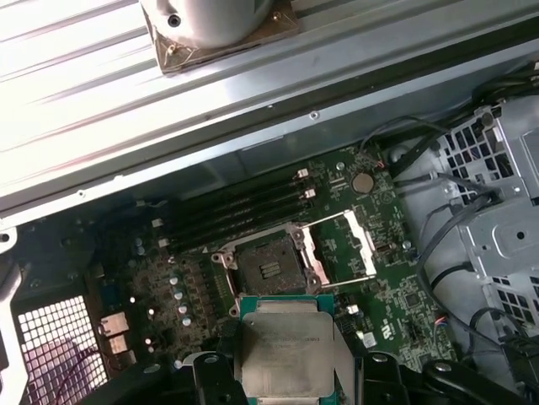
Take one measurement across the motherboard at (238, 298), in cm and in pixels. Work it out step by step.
Real size ≈ 28.3 cm
Edge pixels: (130, 329), (415, 249)
Apparent size = √((415 − 130)² + (329 − 249)²) = 296 px
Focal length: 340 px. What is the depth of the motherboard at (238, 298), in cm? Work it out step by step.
Depth = focal length × real size ÷ apparent size = 340 × 28.3 ÷ 296 = 32.5 cm
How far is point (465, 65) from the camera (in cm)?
18.5
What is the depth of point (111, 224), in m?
0.318
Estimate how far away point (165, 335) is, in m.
0.325
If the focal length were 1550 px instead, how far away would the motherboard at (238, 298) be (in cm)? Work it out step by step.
Depth = focal length × real size ÷ apparent size = 1550 × 28.3 ÷ 296 = 148.2 cm
